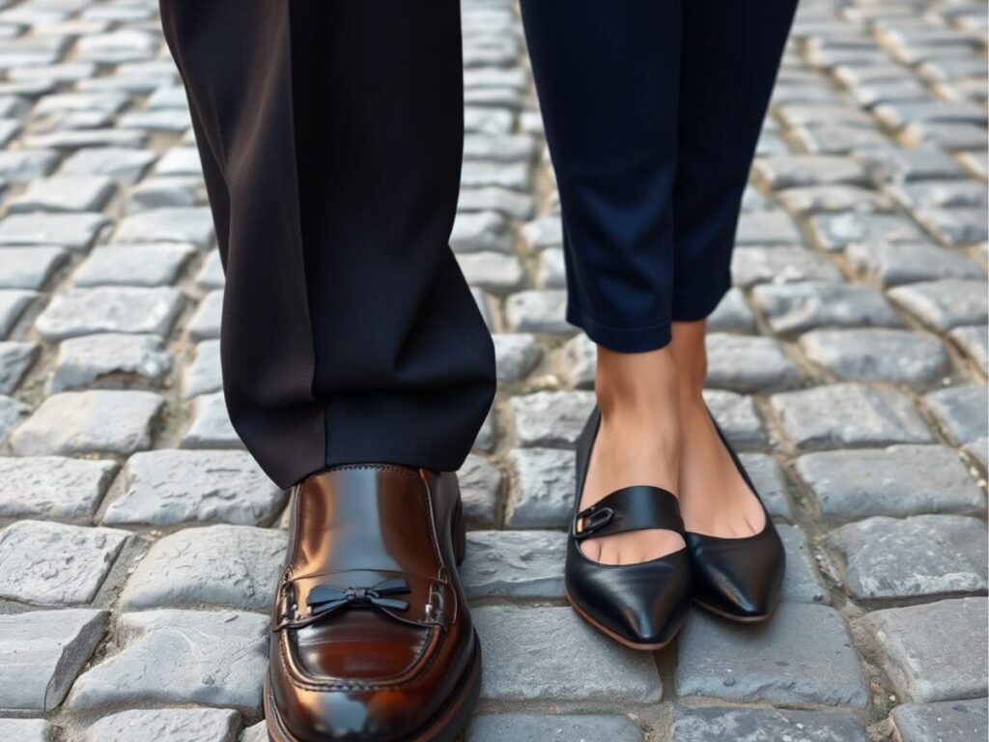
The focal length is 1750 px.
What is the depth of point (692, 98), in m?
1.154
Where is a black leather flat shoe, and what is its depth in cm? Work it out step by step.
Location: (628, 585)
Endpoints: (590, 415), (648, 649)
Apparent span = sqrt((648 - 590)^2 + (649 - 415)^2) = 241 px
Actual span ≈ 15.5 cm
Distance = focal length * actual span / apparent span = 1750 * 15.5 / 241 = 112.6 cm
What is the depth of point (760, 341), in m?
1.520
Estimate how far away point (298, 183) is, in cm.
105.3
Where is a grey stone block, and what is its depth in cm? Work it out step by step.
Location: (189, 665)
Endpoints: (76, 681), (266, 649)
Apparent span = sqrt((266 - 76)^2 + (681 - 649)^2) = 193 px
Actual span ≈ 12.0 cm
Distance = focal length * actual span / apparent span = 1750 * 12.0 / 193 = 108.8 cm
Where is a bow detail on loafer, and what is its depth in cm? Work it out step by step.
Location: (357, 596)
Endpoints: (305, 603), (410, 590)
Apparent span = sqrt((410 - 305)^2 + (603 - 590)^2) = 106 px
Actual span ≈ 6.3 cm
Distance = focal length * actual span / apparent span = 1750 * 6.3 / 106 = 104.0 cm
